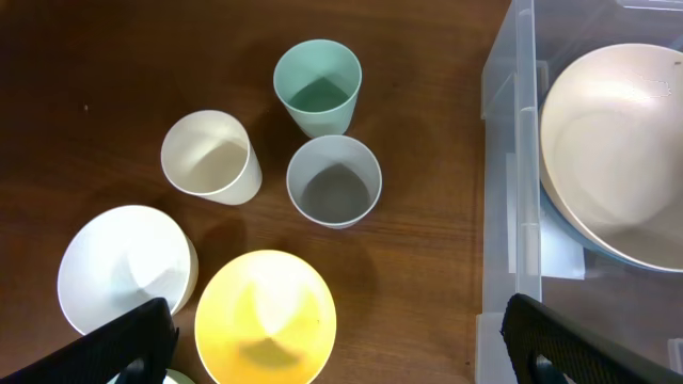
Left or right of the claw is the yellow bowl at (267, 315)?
My answer: left.
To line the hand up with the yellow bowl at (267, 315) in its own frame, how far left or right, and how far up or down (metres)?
Go 0.072 m to the left and 0.180 m down.
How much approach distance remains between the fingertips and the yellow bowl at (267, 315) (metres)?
About 0.177 m.
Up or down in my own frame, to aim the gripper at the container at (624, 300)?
For pointing at the container at (624, 300), the required vertical shift in gripper coordinates is down.
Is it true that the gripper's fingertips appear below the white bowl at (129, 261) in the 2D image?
Yes.
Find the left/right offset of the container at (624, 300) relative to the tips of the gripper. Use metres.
Probably 0.269 m to the right.
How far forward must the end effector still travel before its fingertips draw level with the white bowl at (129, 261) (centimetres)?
21.5 cm from the fingertips.
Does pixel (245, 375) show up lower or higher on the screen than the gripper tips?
In the picture, pixel (245, 375) appears lower than the gripper tips.
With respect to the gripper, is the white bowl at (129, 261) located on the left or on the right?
From what I can see, left.
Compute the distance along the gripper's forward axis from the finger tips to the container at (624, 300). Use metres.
0.178 m more.
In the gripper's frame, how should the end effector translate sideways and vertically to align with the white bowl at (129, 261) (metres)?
The in-plane displacement from the gripper axis to the white bowl at (129, 261) amounts to 0.218 m to the left and 0.147 m down.
